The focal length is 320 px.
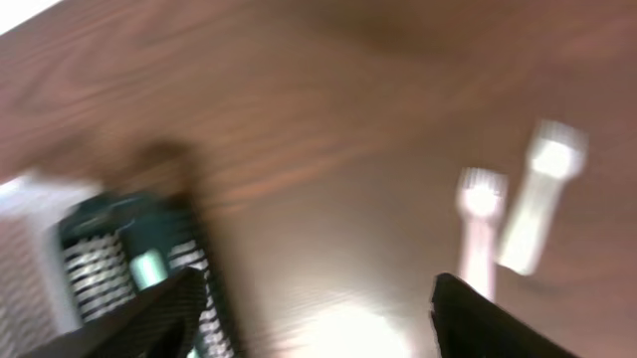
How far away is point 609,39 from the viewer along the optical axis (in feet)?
1.06

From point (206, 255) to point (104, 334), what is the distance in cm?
34.2

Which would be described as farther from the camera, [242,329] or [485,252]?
[242,329]

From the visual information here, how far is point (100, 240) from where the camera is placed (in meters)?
0.37

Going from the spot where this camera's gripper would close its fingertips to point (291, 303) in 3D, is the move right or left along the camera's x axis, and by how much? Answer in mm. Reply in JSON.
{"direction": "left", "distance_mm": 28}

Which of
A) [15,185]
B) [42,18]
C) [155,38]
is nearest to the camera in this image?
[15,185]

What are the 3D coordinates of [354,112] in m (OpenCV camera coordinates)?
(0.044, -0.073, 0.363)

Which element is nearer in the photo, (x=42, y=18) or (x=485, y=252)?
(x=485, y=252)

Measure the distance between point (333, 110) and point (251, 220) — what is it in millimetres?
160

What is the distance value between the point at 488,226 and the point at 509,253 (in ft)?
0.11

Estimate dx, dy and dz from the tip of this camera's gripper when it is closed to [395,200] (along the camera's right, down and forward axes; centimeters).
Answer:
(8.8, -1.0, 26.1)

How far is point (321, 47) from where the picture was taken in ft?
1.21

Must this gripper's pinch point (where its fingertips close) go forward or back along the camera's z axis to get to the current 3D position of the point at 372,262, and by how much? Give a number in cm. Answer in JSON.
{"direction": "forward", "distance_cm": 26.5}

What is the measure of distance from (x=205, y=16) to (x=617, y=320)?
55.8cm

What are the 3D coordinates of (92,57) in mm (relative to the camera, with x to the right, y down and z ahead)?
(-293, -158, 419)

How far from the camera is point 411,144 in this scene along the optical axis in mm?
353

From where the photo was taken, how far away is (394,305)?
355 mm

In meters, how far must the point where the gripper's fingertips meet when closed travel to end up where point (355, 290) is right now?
0.29

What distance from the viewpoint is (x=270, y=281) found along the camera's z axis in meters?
0.38

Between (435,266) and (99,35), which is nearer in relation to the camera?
(435,266)

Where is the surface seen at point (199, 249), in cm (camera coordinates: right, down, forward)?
(-13.7, 8.4, 38.1)

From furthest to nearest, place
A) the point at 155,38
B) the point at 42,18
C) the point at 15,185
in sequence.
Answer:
the point at 42,18 → the point at 155,38 → the point at 15,185

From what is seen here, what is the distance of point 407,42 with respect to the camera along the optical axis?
0.35m

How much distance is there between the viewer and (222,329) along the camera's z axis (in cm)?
37.4

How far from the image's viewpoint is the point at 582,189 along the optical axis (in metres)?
0.33

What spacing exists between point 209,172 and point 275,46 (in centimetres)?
17.0

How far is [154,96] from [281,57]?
6.65 inches
